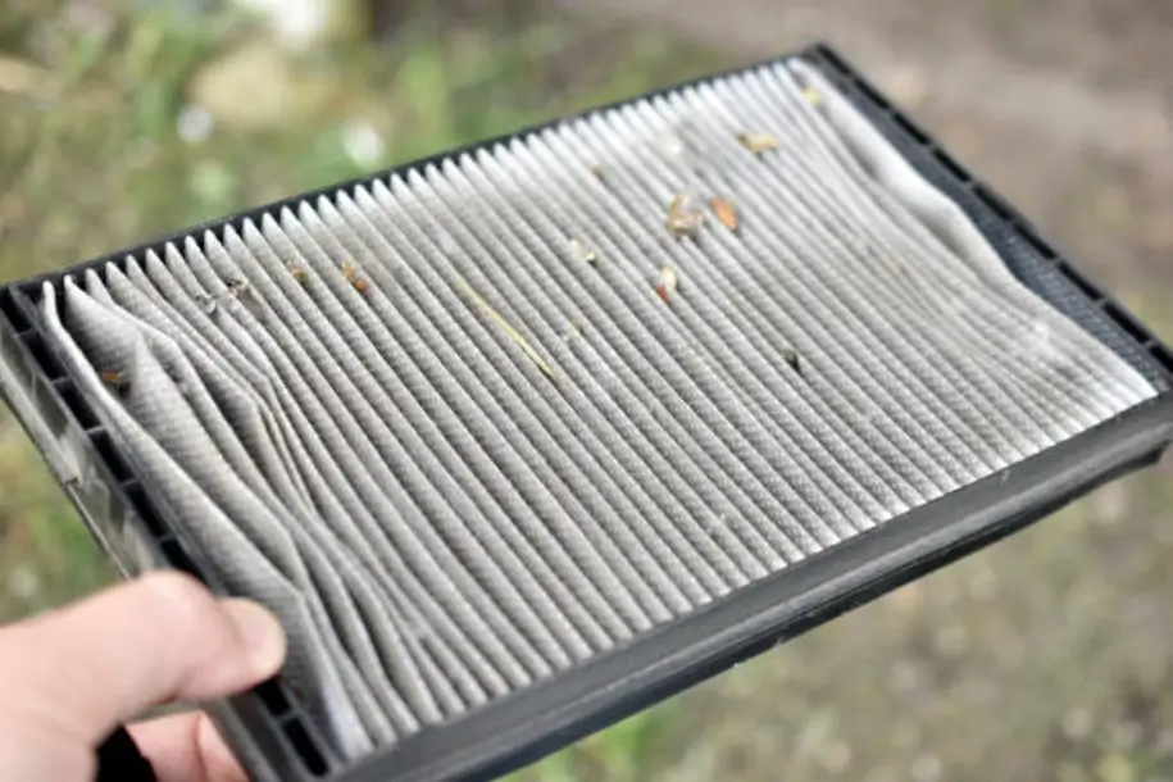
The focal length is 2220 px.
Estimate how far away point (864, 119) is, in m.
0.603
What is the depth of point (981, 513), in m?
0.516
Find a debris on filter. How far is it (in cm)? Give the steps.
Pixel: (508, 330)
Edge pixels: (460, 280), (553, 376)
Apparent size = √((553 − 460)² + (376 − 280)²) = 134 px
Actual size ≈ 3.2 cm
Distance from the camera = focal length × actual size ÷ apparent size = 2220 × 3.2 ÷ 134 = 53.0 cm
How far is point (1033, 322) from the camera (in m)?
0.560
